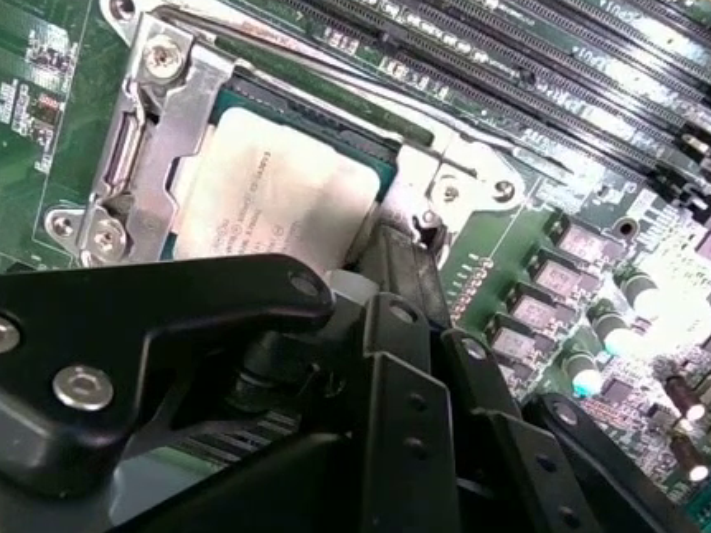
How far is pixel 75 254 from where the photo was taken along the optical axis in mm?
169

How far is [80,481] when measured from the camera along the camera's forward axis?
70 mm

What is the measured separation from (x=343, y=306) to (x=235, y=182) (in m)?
0.045

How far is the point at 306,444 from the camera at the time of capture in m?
0.086

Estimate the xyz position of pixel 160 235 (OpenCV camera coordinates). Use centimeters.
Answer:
(-4.7, -0.8, 15.9)

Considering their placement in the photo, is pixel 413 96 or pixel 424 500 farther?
pixel 413 96

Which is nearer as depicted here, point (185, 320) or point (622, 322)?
point (185, 320)

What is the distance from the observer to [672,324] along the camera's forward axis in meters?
0.172

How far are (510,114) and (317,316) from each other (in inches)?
2.74

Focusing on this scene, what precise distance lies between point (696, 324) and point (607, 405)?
33 millimetres

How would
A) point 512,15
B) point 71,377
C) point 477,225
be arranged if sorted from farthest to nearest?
1. point 477,225
2. point 512,15
3. point 71,377

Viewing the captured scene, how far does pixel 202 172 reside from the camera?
151 millimetres

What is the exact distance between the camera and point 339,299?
12.8cm

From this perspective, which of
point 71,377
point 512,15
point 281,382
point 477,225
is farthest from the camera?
point 477,225

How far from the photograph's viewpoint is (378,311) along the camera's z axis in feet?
0.394

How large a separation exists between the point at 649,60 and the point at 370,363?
0.094m

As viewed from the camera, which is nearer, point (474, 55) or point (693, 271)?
point (474, 55)

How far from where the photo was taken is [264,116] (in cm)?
14.8

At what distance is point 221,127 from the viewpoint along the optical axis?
5.75 inches

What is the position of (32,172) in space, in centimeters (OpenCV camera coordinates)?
(-8.0, -2.3, 16.1)

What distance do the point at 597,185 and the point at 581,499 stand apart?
0.288ft

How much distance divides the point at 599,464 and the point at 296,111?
96 millimetres

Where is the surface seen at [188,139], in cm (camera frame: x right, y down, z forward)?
(-3.8, -2.8, 14.9)
